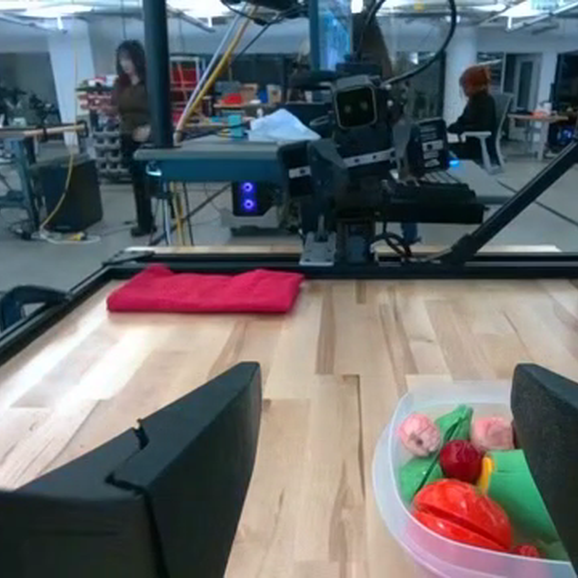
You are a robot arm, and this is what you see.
> Want the red tomato at [453, 508] farther from the image centre? Push it from which side, right or left?
1. left
2. right
1.
> Someone directly behind the camera, looking where it looks, wants to face the red tomato at [453, 508]. Should they turn right or left?
1. right
2. left
1.
